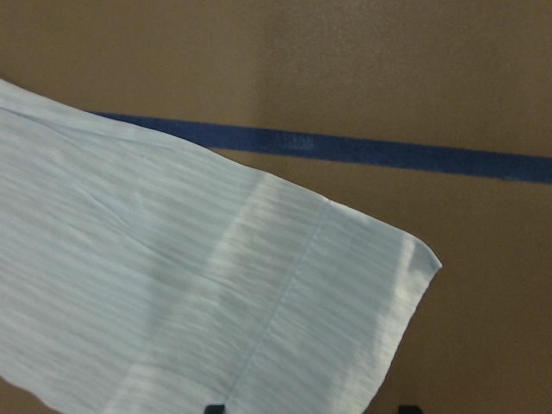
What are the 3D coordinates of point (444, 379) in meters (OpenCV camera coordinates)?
(0.064, 0.067, 0.153)

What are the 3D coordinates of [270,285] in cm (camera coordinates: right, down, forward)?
(-0.3, 3.2, 15.7)

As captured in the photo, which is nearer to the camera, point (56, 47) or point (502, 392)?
point (502, 392)

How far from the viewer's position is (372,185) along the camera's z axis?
158 millimetres

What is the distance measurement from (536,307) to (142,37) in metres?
0.191

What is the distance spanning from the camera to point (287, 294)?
6.15 inches

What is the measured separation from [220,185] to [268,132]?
29 mm

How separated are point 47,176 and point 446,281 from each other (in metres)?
0.169

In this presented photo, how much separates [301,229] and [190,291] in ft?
0.167

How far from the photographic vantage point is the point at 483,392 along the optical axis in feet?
0.496

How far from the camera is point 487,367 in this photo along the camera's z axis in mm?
152

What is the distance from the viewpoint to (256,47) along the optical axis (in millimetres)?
164

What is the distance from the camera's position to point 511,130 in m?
0.154

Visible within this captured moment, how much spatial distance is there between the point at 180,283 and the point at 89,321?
0.041 m

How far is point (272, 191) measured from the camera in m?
0.160

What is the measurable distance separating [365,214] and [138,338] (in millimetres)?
104

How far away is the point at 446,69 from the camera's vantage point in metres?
0.157

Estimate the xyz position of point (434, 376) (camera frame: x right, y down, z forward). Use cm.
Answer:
(6.1, 6.6, 15.3)

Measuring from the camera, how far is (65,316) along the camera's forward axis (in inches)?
6.46
